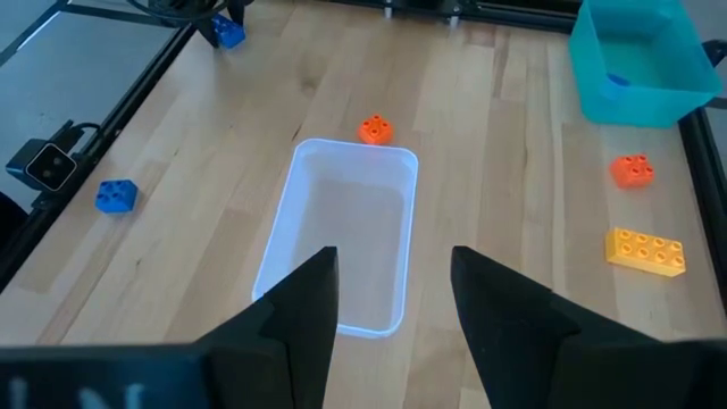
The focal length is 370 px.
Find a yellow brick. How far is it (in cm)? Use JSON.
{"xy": [637, 250], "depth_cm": 37.0}
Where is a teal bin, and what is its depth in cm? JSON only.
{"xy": [648, 78], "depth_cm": 51.5}
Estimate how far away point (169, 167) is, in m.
0.457
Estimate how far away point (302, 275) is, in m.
0.086
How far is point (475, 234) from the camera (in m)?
0.407
